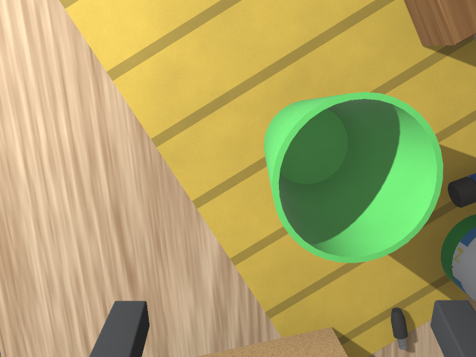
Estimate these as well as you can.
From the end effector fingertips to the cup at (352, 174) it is 17.2 cm.
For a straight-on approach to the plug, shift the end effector 9.3 cm to the right and 14.4 cm down.
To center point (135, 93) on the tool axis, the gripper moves 8.0 cm to the left and 1.4 cm up.
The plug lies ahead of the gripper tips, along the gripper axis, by 15.6 cm.
